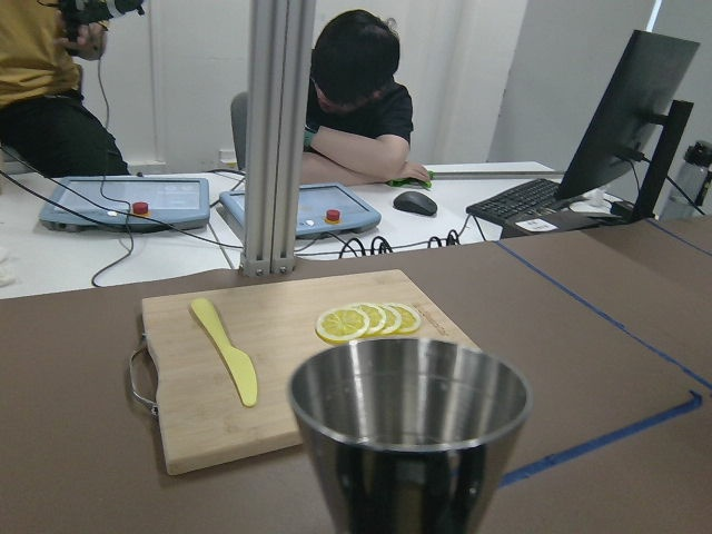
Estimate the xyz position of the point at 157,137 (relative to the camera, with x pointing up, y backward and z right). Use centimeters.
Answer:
(60.6, -236.3, -91.0)

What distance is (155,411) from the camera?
0.438 metres

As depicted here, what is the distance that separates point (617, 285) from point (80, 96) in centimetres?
147.5

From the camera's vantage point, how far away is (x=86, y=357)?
500mm

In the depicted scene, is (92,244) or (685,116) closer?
(92,244)

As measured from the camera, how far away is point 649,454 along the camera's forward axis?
1.566 feet

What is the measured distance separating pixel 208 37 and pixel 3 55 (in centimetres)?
113.1

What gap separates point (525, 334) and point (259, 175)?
37.2 centimetres

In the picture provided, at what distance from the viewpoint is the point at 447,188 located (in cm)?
141.5

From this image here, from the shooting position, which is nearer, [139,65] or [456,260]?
[456,260]

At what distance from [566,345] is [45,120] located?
4.390 feet

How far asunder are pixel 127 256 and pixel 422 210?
2.140ft

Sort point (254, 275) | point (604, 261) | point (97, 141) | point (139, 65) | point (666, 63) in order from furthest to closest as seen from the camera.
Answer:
point (139, 65) → point (97, 141) → point (666, 63) → point (604, 261) → point (254, 275)

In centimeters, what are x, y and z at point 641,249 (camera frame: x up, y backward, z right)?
(3.6, -92.3, 50.9)

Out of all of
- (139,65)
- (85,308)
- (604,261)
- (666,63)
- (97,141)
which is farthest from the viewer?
(139,65)

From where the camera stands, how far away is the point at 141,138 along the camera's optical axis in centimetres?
233.3

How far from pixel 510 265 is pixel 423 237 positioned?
327 mm

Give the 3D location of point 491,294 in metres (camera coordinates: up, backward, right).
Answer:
(-0.033, -0.711, 0.185)

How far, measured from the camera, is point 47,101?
1340 millimetres

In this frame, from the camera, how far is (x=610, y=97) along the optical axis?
902mm

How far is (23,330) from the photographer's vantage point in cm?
52.2

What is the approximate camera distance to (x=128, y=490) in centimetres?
37.9
